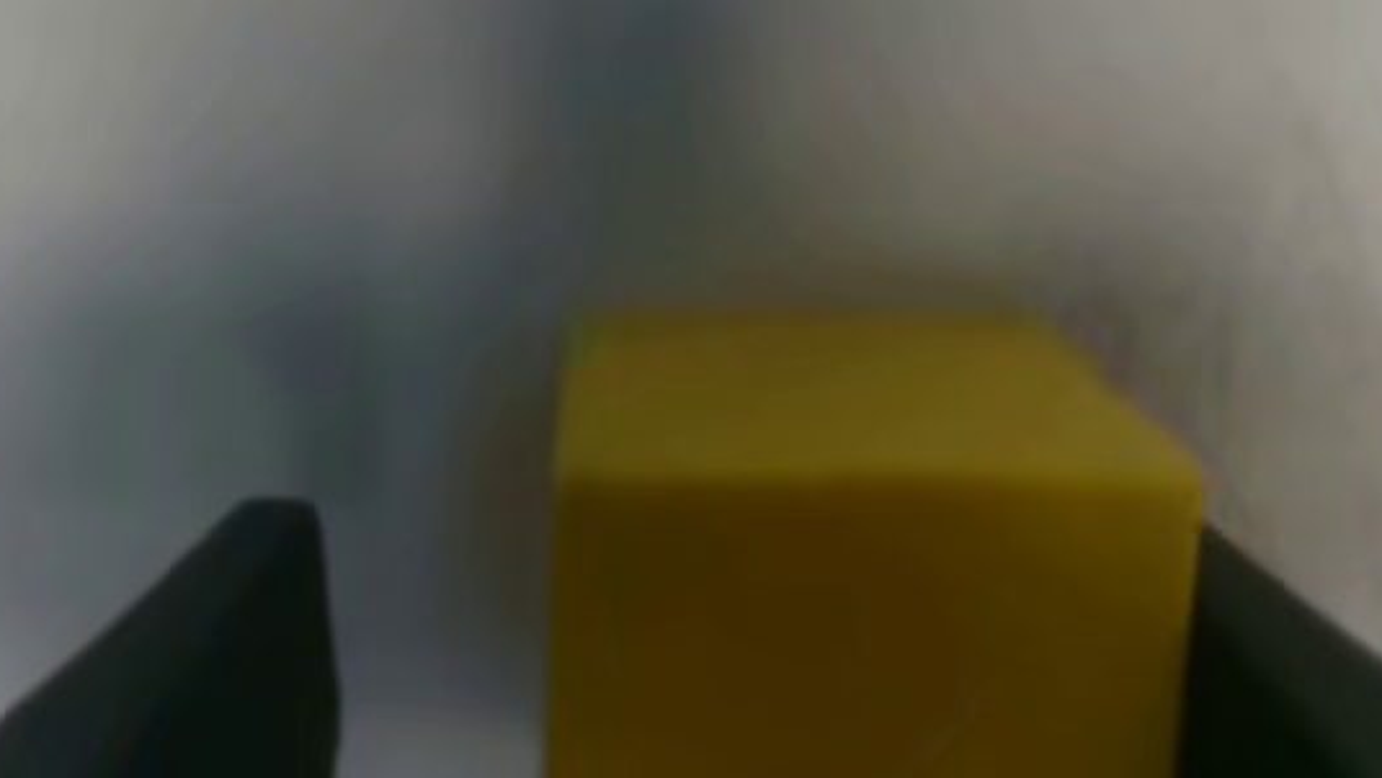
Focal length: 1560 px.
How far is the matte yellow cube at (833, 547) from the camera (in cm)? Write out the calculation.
Actual span ~ 3.9 cm
Opposite edges: (555, 547), (1197, 547)
Apparent span = 1197 - 555 = 642 px
Depth = focal length * actual span / apparent span = 1560 * 3.9 / 642 = 9.5 cm
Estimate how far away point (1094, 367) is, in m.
0.138
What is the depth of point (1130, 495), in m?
0.096
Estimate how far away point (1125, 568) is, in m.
0.097
